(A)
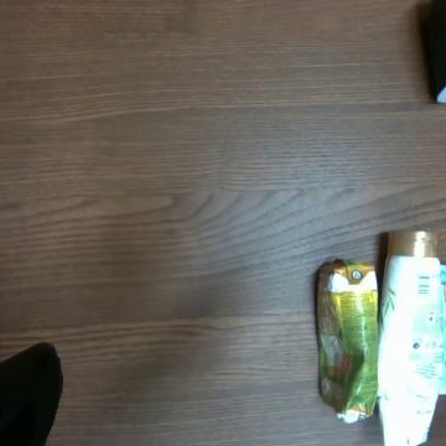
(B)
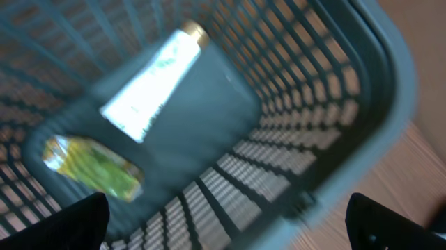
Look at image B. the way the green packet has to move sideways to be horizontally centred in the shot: right.
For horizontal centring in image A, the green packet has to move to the left.
